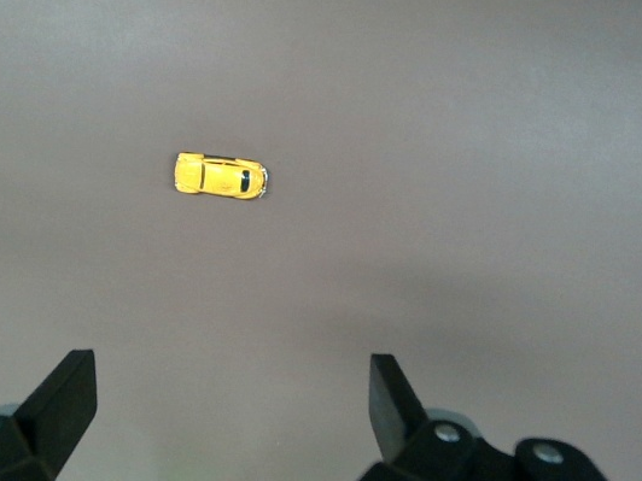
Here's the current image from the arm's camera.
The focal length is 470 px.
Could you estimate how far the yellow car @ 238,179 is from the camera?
around 0.540 metres

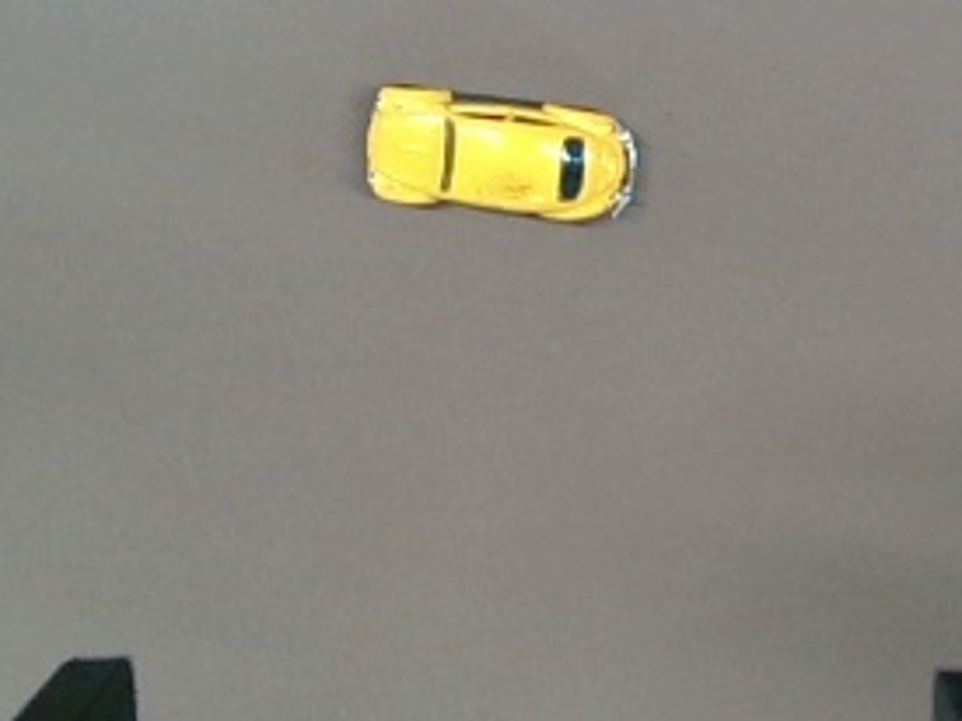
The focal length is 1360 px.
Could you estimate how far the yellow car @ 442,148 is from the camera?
around 0.543 metres

